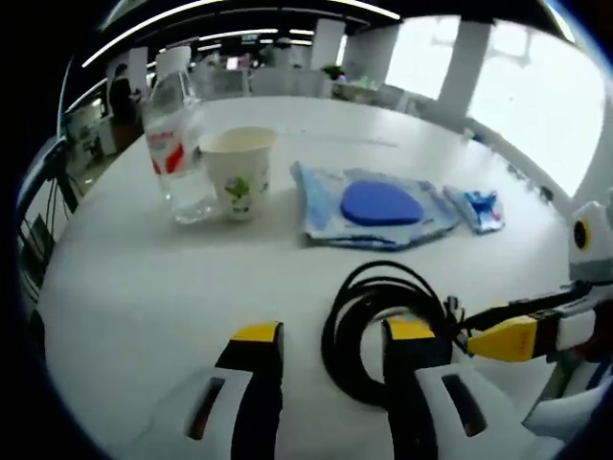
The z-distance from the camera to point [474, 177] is 17.6 inches.
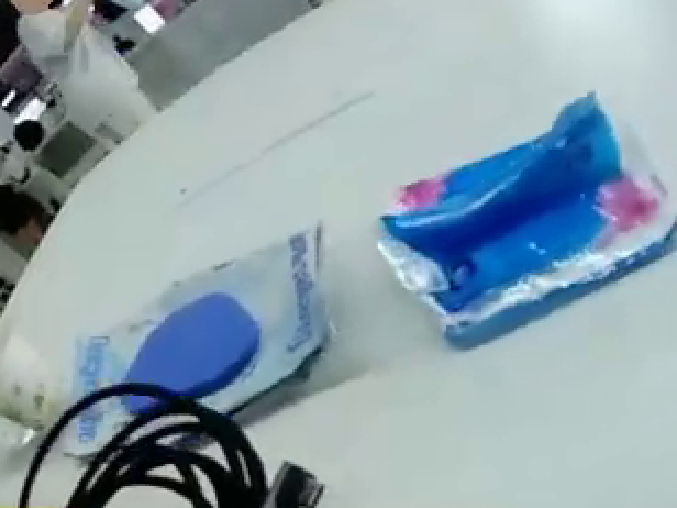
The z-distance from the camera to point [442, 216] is 8.3 inches.
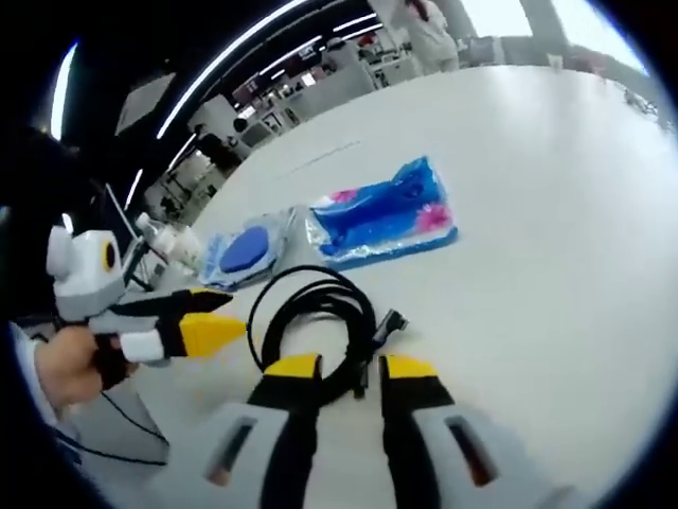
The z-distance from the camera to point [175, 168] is 149.5 inches.
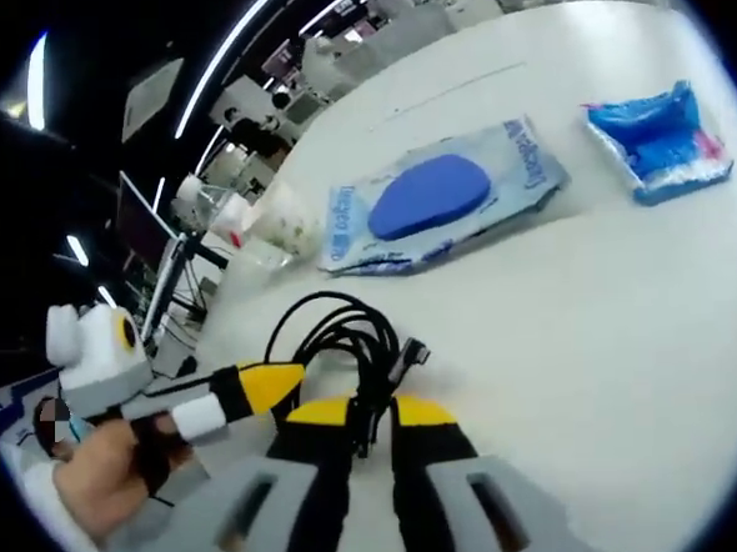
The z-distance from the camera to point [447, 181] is 7.5 inches.
